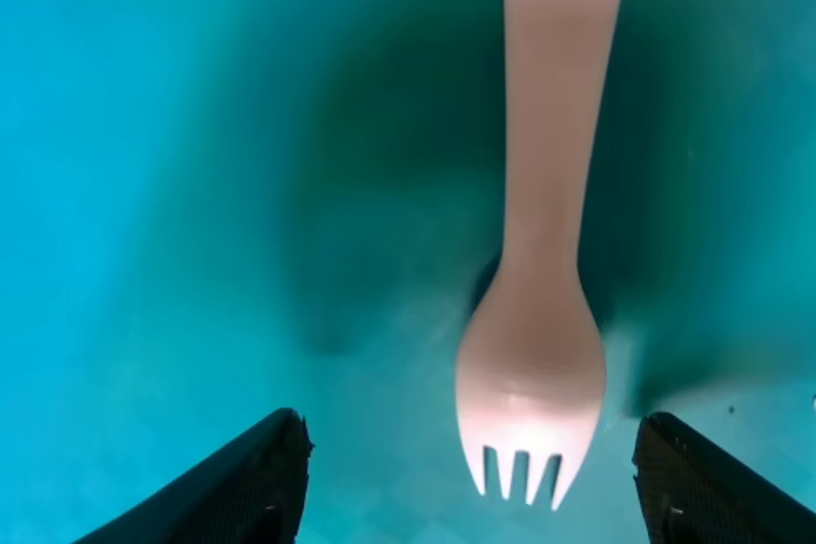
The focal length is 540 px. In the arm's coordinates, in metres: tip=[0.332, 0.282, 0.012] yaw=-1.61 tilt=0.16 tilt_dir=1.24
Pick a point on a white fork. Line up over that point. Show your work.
White fork: at (532, 355)
Where the gripper would land: (471, 429)
Offset right in the picture ≈ 0.010 m
Offset up in the picture ≈ 0.016 m
Picture right, in the arm's axes = (cos(yaw), sin(yaw)) = (cos(-1.61), sin(-1.61)) = (-0.039, -0.999)
Picture up, in the arm's axes = (-sin(yaw), cos(yaw)) = (0.999, -0.039)
Move = offset right × picture right + offset up × picture up = 0.010 × (-0.039, -0.999) + 0.016 × (0.999, -0.039) = (0.016, -0.011) m
Goal = tip + move = (0.332, 0.282) + (0.016, -0.011) = (0.348, 0.271) m
Length of the move = √(0.016² + (-0.011)²) = 0.019 m
Lined up before the move (within 0.02 m)? 0.019 < 0.02, so yes
